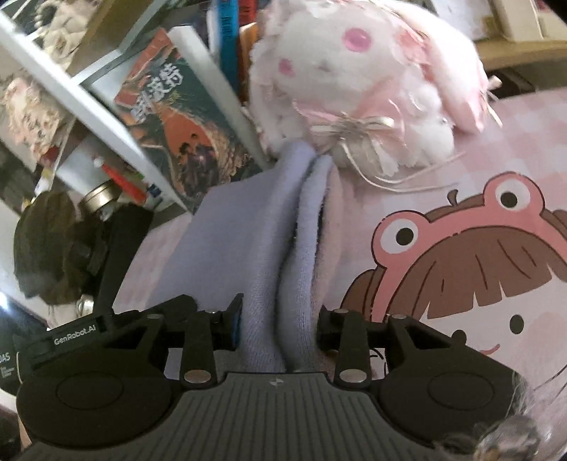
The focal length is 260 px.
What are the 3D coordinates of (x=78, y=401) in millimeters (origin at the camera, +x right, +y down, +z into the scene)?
(-43, 36, 37)

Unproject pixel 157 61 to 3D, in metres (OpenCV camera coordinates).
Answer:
(-0.124, -0.186, 0.218)

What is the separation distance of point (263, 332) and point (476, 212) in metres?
0.156

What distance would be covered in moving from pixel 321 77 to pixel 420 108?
7.4 centimetres

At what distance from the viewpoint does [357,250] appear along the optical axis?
190mm

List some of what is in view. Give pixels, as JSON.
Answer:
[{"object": "garment", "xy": [283, 283]}]

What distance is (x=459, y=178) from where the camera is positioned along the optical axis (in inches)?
6.37

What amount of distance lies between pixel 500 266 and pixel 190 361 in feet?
0.539

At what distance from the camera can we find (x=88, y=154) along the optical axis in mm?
631

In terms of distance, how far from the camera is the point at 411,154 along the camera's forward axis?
0.581 feet

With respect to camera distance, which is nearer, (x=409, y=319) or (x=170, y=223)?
(x=409, y=319)

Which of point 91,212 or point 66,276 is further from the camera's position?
point 91,212

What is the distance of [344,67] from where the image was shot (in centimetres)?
14.7

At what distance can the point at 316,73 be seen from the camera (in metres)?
0.160

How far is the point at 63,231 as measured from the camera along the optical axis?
1.512 feet

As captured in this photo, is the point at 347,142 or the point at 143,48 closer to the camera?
the point at 347,142

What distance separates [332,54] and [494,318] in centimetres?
18.9

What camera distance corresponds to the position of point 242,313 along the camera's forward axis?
111 mm
